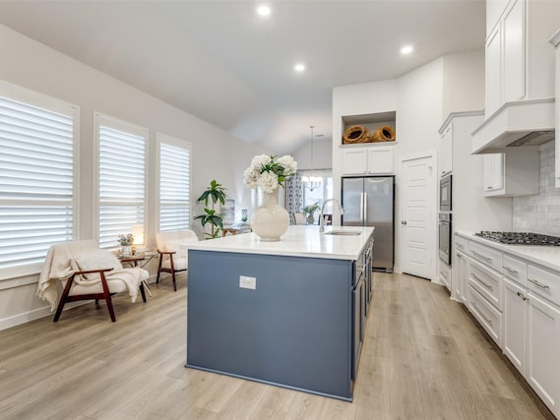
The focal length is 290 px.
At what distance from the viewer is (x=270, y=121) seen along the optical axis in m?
7.55

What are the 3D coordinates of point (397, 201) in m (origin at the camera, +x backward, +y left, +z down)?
(-5.35, -2.19, -0.17)

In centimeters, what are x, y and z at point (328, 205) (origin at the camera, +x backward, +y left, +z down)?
(-957, -160, -17)

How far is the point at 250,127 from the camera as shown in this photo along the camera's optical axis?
7308mm

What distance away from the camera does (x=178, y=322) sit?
3.13m

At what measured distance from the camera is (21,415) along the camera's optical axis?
5.67 feet

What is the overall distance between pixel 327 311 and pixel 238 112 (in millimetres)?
5471

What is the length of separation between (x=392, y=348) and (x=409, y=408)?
0.78 metres

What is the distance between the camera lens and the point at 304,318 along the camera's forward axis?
1.86m

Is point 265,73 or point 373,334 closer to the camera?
point 373,334

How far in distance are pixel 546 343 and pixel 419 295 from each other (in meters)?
2.47

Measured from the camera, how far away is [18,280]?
3086 mm

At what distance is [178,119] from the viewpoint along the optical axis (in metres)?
5.38

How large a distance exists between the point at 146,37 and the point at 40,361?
3.60 m

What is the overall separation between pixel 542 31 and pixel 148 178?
16.1 ft

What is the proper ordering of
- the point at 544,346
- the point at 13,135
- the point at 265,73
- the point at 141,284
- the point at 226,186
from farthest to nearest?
the point at 226,186, the point at 265,73, the point at 141,284, the point at 13,135, the point at 544,346

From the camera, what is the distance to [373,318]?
315cm

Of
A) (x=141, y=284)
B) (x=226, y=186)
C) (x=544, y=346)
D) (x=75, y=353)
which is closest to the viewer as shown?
(x=544, y=346)

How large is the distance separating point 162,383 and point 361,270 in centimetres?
161

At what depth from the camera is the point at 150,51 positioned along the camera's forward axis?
391 centimetres

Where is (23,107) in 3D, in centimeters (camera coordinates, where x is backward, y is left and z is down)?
(-310, 264, -105)

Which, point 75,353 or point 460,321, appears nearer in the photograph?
point 75,353

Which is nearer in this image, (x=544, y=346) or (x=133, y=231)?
(x=544, y=346)
